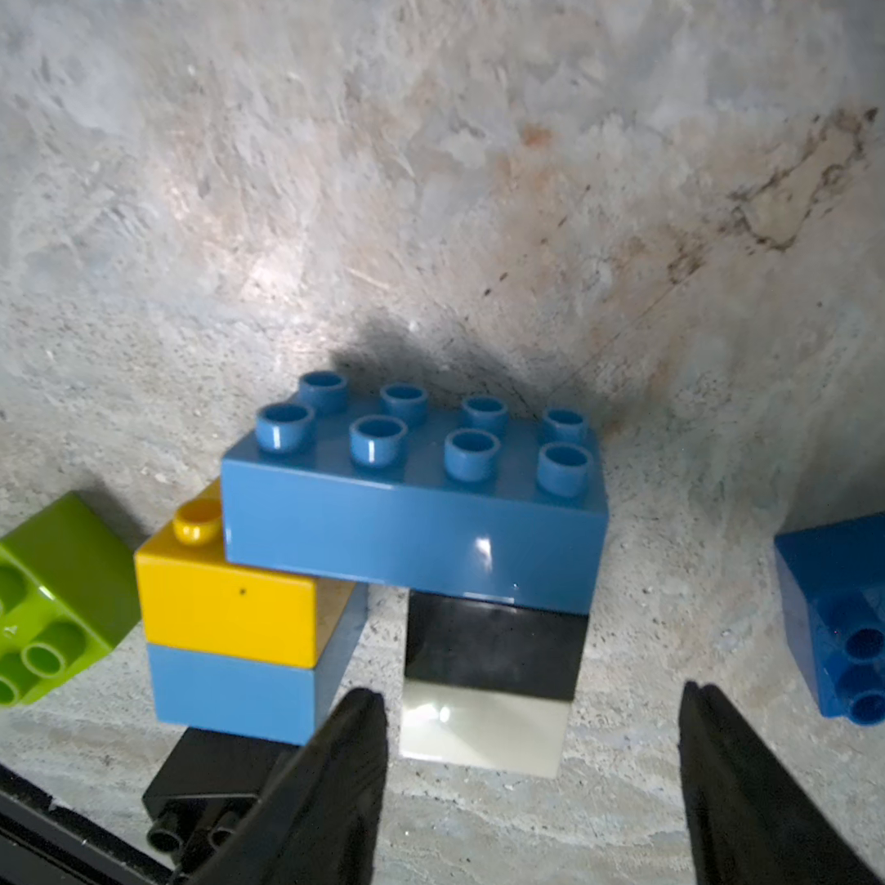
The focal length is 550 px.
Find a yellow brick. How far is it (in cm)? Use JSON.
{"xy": [216, 608], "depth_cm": 10.5}
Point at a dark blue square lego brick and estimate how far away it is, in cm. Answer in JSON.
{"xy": [880, 584], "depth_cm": 10.8}
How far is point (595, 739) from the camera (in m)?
0.154
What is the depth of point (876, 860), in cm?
17.2
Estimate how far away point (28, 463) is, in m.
0.124
